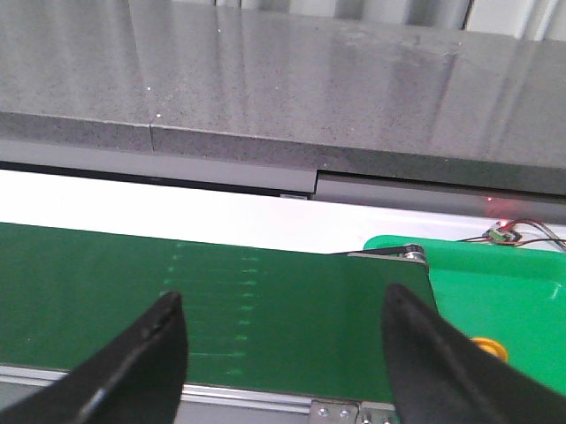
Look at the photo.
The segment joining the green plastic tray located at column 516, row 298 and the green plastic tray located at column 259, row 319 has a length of 0.311 meters.
